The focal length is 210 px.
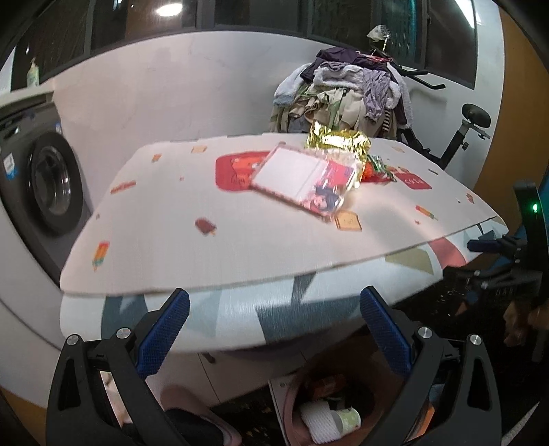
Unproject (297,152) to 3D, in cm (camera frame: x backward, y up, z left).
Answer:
(-35.7, 13.4, -4.3)

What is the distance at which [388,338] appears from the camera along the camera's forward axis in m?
0.07

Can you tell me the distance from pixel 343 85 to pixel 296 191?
865 mm

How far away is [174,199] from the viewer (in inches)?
12.78

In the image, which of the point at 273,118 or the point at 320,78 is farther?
the point at 273,118

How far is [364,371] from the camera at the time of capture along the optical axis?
1.187 feet

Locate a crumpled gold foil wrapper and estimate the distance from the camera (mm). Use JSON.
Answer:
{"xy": [338, 142], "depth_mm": 384}

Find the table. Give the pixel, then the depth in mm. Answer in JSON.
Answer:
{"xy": [213, 260], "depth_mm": 235}

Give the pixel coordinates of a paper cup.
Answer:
(347, 419)

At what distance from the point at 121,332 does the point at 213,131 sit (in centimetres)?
124.8

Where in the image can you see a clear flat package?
(302, 180)

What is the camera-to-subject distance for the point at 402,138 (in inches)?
46.40

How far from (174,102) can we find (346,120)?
0.89 m

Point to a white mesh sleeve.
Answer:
(317,420)

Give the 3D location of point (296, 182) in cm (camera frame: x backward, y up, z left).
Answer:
(-32.6, 7.2, -3.7)

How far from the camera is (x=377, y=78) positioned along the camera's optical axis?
0.74 m

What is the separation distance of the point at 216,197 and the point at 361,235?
0.748ft

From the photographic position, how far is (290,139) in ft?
1.92

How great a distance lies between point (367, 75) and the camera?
2.491ft

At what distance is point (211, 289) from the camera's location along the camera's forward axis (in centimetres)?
20.8

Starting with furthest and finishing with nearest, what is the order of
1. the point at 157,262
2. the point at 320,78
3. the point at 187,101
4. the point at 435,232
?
the point at 187,101, the point at 320,78, the point at 435,232, the point at 157,262

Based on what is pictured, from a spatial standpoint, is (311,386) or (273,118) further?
(273,118)

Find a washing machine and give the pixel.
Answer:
(51, 181)
